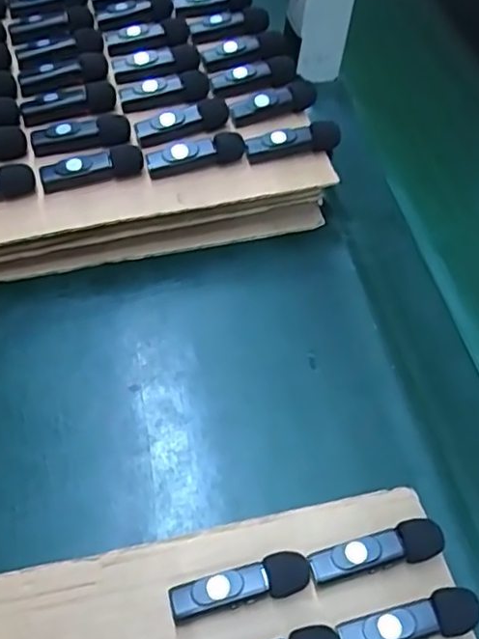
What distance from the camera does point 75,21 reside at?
483mm

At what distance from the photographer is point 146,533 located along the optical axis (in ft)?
1.039

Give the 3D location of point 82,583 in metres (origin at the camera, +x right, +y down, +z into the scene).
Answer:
(-0.075, 0.126, 0.300)

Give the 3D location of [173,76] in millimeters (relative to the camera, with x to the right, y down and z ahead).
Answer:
(-48, -176, 449)

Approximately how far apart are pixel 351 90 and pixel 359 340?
0.871 feet

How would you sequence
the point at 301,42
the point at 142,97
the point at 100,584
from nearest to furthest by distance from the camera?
the point at 100,584 < the point at 142,97 < the point at 301,42

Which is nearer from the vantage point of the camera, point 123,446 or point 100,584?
point 100,584

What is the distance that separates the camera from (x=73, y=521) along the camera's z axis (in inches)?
12.56

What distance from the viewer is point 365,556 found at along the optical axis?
29.3 centimetres

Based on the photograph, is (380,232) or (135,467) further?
(380,232)

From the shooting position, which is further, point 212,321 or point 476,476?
point 212,321

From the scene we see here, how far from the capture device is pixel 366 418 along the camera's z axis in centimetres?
35.3

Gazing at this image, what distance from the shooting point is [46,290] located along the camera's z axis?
1.338ft

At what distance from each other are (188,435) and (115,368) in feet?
0.209

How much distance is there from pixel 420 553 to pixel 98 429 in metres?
0.182

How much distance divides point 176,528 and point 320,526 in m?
0.073

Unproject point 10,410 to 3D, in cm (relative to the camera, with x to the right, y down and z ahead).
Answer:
(-13.0, 5.2, 35.5)

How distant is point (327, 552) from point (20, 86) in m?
0.367

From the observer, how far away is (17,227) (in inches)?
14.88

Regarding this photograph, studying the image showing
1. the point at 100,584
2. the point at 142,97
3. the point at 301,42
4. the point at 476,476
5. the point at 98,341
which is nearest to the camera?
the point at 100,584

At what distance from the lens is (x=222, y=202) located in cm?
39.8

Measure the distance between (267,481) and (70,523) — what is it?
103 mm

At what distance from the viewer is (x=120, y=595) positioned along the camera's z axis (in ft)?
0.975
